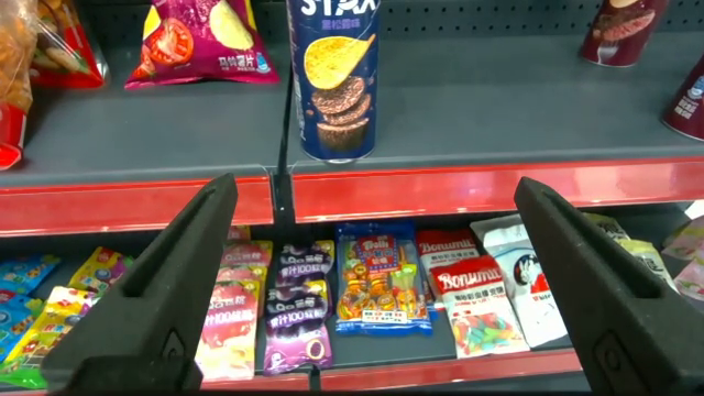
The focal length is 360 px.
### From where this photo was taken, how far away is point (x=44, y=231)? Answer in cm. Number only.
29.0

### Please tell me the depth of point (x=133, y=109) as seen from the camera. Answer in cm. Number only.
36.4

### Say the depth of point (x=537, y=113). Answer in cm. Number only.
35.7

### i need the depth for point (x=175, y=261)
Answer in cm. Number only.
8.6

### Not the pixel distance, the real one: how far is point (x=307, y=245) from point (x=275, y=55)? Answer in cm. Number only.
37.3

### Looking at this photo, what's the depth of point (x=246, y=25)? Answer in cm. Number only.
40.4

